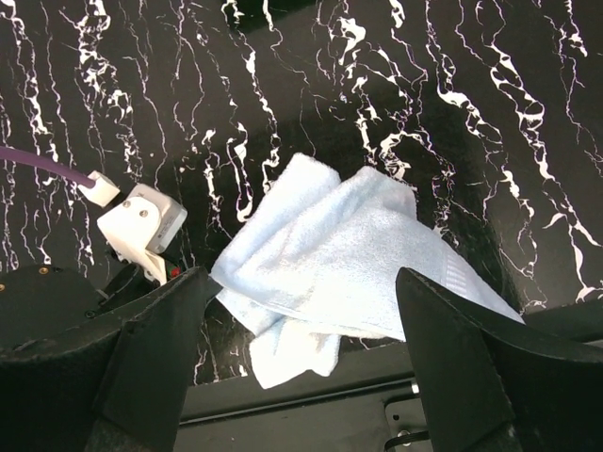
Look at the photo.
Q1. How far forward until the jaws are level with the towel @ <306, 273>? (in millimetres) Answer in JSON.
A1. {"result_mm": 104}

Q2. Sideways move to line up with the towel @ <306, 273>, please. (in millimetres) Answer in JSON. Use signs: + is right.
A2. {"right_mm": 3}

